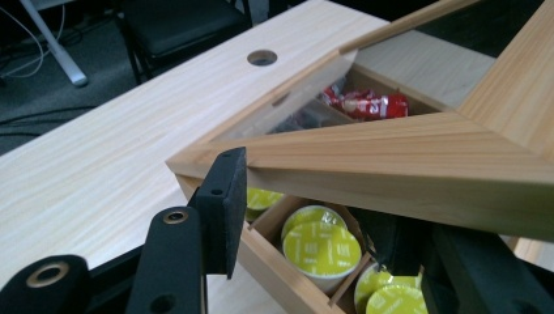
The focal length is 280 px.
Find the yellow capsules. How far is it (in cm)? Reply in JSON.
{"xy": [320, 244], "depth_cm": 19.9}
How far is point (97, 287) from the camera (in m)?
0.06
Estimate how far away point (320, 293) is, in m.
0.17
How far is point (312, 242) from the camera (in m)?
0.20
